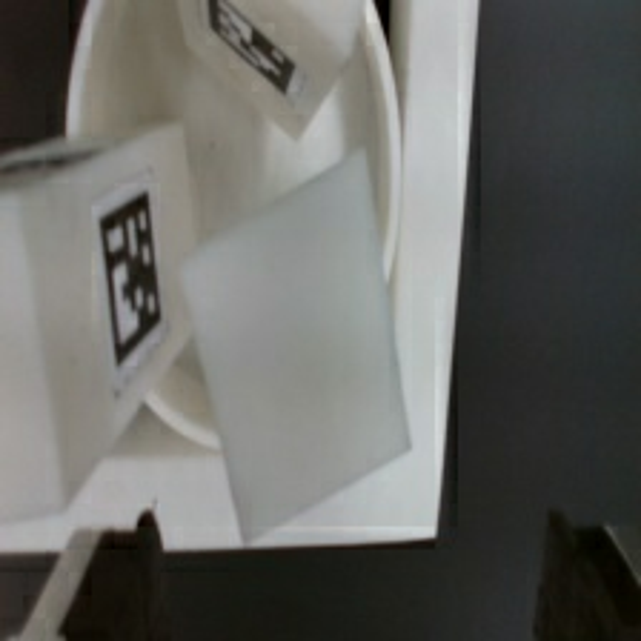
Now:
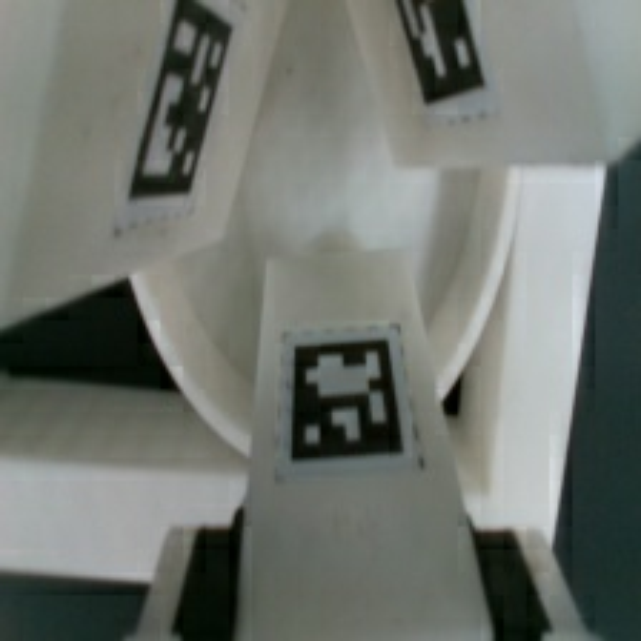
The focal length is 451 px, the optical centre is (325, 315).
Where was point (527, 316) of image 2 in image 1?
[411, 317]
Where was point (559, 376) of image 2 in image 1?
[436, 363]
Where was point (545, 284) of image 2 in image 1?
[423, 292]
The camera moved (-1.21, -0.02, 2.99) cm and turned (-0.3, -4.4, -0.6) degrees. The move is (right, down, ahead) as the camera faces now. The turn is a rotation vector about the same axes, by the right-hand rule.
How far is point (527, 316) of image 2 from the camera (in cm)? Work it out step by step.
Match in image 1: (411, 317)
Lens distortion: small
Corrected for the turn = (411, 317) rotated by (0.3, 4.4, 0.6) degrees = (447, 316)
Shift in x = 447 − 527 = -80 px
Pixels from centre = 447 − 325 = 122 px
Depth = (focal length × move right − pixels from centre × move ahead) / shift = (451 × (-1.21) − 122 × 2.99) / (-80) = (-545.71 − 364.78) / (-80) = -910.49 / (-80) = 11.4 cm
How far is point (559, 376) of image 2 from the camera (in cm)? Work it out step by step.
Match in image 1: (436, 363)
Lens distortion: small, but non-square pixels can throw off triangulation
Depth ≈ 11.9 cm
